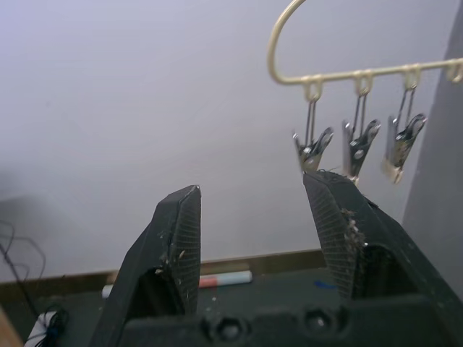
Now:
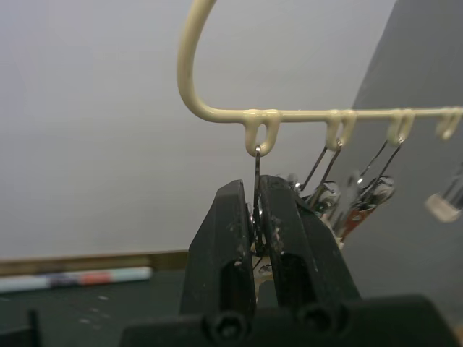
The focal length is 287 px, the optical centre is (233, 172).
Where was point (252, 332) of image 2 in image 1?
on the gripper
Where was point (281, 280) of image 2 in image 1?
on the gripper
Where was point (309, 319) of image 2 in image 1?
on the gripper
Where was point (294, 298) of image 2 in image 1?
on the gripper
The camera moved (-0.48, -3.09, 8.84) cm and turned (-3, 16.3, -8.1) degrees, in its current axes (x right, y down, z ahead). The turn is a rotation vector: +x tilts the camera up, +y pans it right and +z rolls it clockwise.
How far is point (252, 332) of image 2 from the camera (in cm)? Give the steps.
Same point in image 1: it moves with the camera, so can't triangulate
Depth ~ 4.8 cm
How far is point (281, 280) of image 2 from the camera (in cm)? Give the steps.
Same point in image 1: it moves with the camera, so can't triangulate
Depth ~ 6.5 cm
